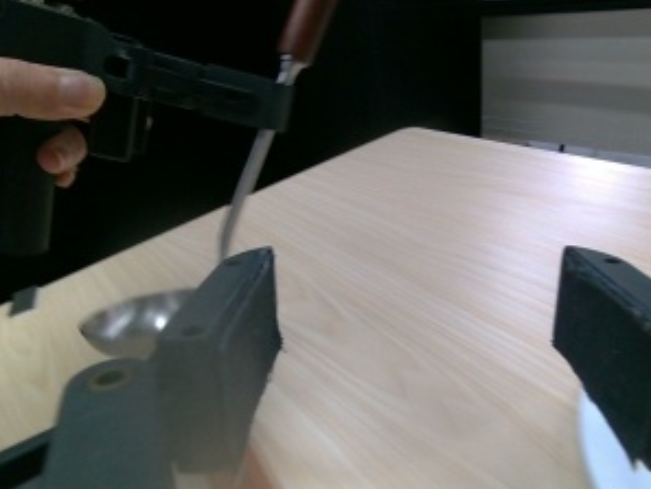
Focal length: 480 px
Prompt: Out of point (621, 58) and point (338, 402), which one is the farther away?
Response: point (621, 58)

Prompt: Out of point (191, 191) and point (485, 196), which one is the farther away?
Response: point (191, 191)

Prompt: Out of point (240, 369) and point (540, 161), which one is the farther away?
Response: point (540, 161)

Prompt: Along the viewing direction, how far away is point (406, 23)? Report lengths in millimetres.
Response: approx. 1340mm

Prompt: If you measured straight from point (406, 23) to point (540, 161) with a ruler, what would you get? Report lengths in millimetres.
Response: approx. 996mm

